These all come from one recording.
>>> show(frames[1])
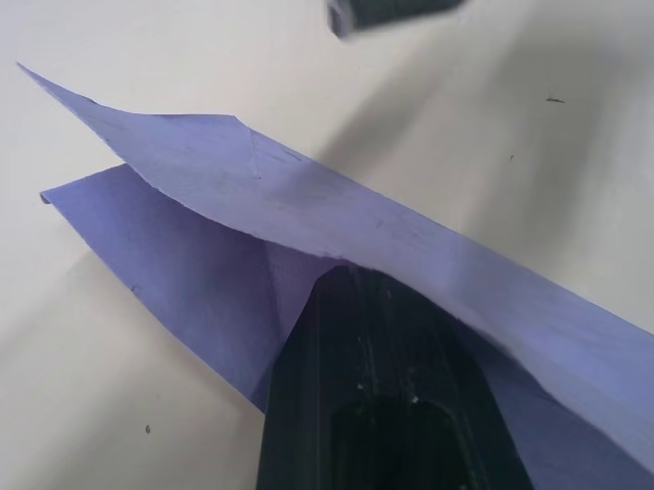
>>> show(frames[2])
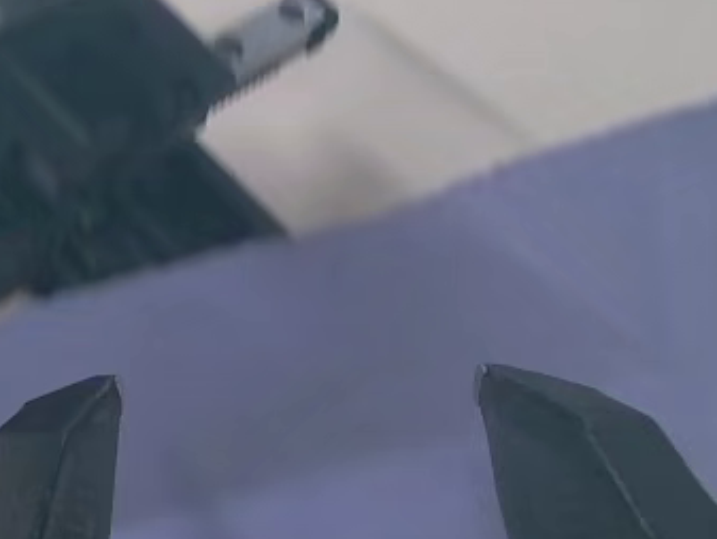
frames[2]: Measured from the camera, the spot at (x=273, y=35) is 6.0 inches away.
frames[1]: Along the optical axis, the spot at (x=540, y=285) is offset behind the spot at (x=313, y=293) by 1.5 inches.
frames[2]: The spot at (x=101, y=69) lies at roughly 5.0 inches from the camera.
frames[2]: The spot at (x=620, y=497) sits 2.8 inches from the camera.
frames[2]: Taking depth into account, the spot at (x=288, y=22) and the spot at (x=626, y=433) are 4.1 inches apart.
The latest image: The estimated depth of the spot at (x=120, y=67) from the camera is 5.1 inches.
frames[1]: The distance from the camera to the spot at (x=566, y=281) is 4.5 inches.
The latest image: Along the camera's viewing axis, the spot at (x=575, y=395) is 3.4 inches out.
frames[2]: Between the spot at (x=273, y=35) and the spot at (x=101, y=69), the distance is 1.4 inches.
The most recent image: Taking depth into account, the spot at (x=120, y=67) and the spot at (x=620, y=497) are 3.8 inches apart.
